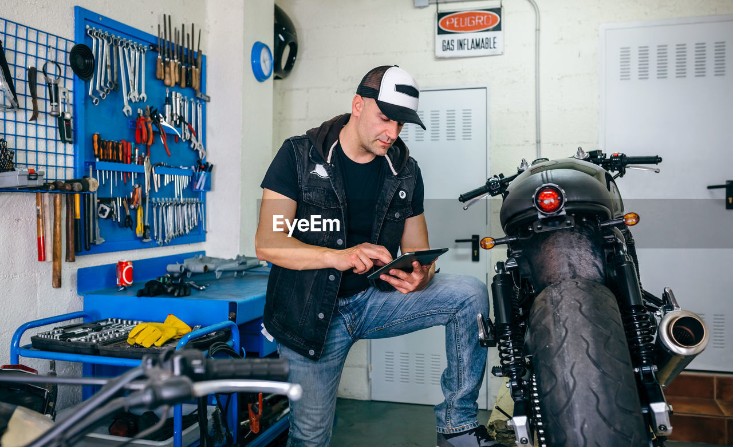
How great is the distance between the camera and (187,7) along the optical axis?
3.30m

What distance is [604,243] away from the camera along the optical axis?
139 centimetres

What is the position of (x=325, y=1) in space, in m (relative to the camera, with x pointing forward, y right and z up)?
(4.00, -0.30, 1.63)

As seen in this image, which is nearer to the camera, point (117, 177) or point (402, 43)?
point (117, 177)

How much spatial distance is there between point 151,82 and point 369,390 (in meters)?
2.47

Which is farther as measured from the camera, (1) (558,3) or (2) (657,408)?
(1) (558,3)

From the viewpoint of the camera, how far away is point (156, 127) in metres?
3.01

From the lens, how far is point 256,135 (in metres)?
3.62

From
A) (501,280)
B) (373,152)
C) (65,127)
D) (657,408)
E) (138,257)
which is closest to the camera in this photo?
(657,408)

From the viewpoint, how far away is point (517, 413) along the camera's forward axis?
121cm

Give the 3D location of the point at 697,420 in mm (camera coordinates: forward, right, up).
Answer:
(3018, 1838, -1096)

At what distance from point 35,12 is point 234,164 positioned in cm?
139

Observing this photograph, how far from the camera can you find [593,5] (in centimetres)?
351

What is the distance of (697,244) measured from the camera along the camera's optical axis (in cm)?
338

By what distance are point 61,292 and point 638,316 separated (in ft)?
7.80

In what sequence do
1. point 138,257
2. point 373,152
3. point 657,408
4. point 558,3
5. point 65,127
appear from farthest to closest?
point 558,3 → point 138,257 → point 65,127 → point 373,152 → point 657,408

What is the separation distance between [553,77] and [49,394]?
3.27 meters

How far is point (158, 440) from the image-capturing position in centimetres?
207

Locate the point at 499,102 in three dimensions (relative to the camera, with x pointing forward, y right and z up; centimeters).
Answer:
(367, 90, 82)

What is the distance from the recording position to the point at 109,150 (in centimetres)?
267

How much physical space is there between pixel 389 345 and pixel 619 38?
2536 mm

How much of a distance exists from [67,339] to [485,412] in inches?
102

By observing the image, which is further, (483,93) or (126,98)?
(483,93)
